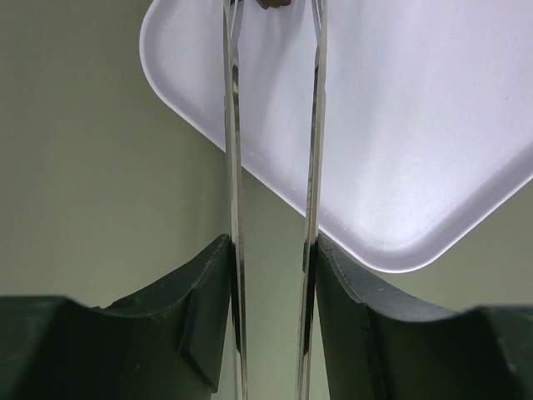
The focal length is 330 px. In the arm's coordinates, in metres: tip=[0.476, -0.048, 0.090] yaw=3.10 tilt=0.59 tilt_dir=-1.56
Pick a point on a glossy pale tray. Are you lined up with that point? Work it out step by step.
Glossy pale tray: at (428, 143)
Spot straight below the gripper: (277, 201)
Error right in the image ≈ 0.089 m
Error up in the image ≈ 0.039 m
Image right, in the arm's axes = (cos(yaw), sin(yaw)) = (cos(3.10), sin(3.10)) = (-0.999, 0.042)
Image up, in the arm's axes = (-sin(yaw), cos(yaw)) = (-0.042, -0.999)
Move = error right * image right + error up * image up = 0.089 * (-0.999, 0.042) + 0.039 * (-0.042, -0.999) = (-0.091, -0.035) m
Goal = tip + move = (0.476, -0.048) + (-0.091, -0.035) = (0.385, -0.083) m
Distance to move = sqrt((-0.091)^2 + (-0.035)^2) = 0.097 m
Lined up (within 0.02 m)? 0.097 >= 0.02, so no
